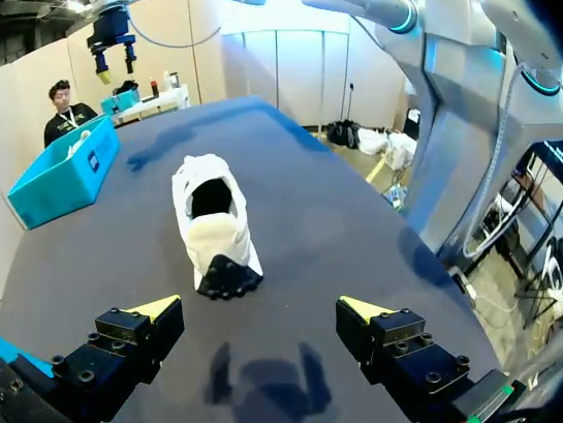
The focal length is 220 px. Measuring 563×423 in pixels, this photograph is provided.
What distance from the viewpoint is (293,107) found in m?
2.209

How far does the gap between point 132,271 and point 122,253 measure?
0.050 m

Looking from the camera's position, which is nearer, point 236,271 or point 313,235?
point 236,271

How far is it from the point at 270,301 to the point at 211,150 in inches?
17.68

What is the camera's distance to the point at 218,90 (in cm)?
194.0

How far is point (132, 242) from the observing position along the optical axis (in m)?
0.322

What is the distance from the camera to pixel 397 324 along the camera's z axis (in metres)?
0.066

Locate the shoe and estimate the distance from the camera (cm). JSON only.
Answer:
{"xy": [214, 223], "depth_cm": 20.4}

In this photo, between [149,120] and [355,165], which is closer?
[149,120]

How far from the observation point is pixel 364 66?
1.996 metres

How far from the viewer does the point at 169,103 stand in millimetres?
1691

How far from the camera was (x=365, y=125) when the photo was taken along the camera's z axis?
2531 mm

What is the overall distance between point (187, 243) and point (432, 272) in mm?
373

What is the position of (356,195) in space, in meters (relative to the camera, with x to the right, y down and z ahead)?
(0.156, -0.032, 0.432)

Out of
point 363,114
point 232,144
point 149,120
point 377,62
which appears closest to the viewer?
point 232,144

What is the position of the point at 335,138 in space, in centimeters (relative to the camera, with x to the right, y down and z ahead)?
(61.3, -82.0, 231.2)

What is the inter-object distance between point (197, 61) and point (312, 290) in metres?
2.291

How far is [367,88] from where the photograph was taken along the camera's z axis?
7.188ft
